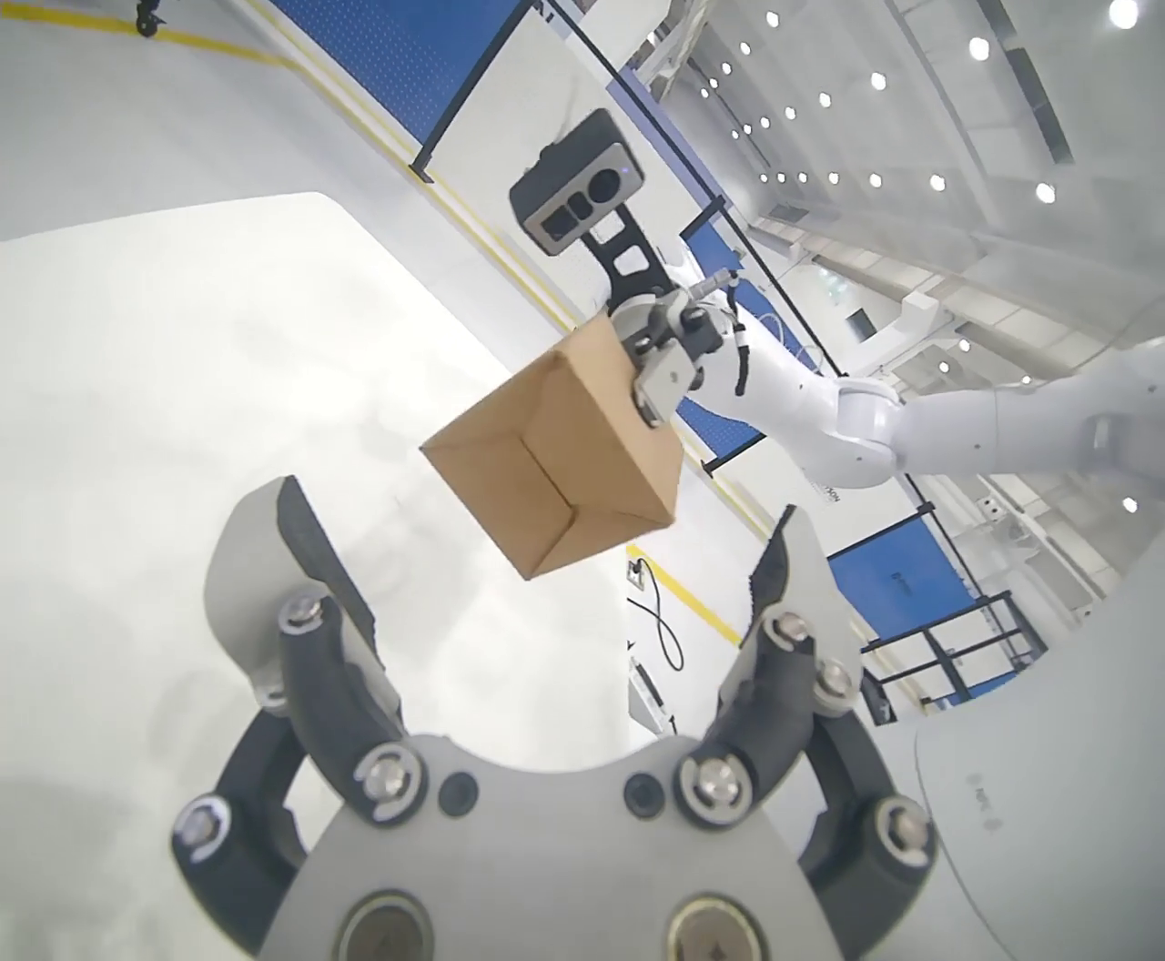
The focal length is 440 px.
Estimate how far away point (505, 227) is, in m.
2.769
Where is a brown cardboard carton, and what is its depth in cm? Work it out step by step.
Position in the image: (556, 461)
Endpoints: (510, 378), (629, 540)
Apparent size = sqrt((629 - 510)**2 + (540 - 378)**2) = 201 px
Actual size ~ 7.8 cm
Depth = focal length * actual size / apparent size = 440 * 7.8 / 201 = 17.1 cm
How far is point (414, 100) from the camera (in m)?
2.426
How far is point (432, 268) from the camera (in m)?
2.077
